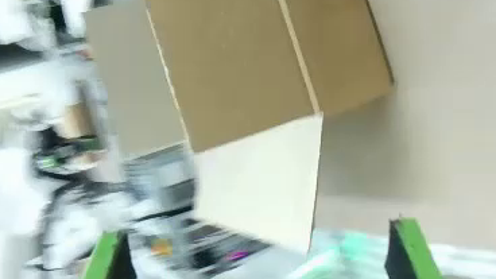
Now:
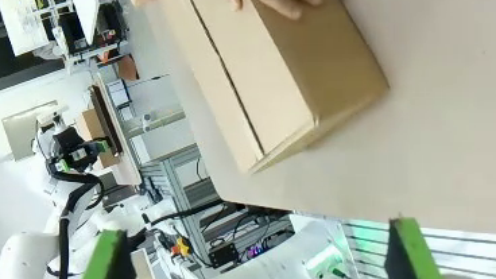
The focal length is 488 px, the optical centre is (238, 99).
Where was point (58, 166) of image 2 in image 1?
[45, 162]
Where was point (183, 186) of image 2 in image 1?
[168, 186]
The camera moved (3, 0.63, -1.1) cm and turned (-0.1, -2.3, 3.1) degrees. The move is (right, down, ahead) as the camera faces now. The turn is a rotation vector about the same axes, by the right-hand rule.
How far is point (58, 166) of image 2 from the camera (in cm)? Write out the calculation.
In image 1: (45, 162)
Lens distortion: too large to triangulate
Depth ≈ 107.8 cm
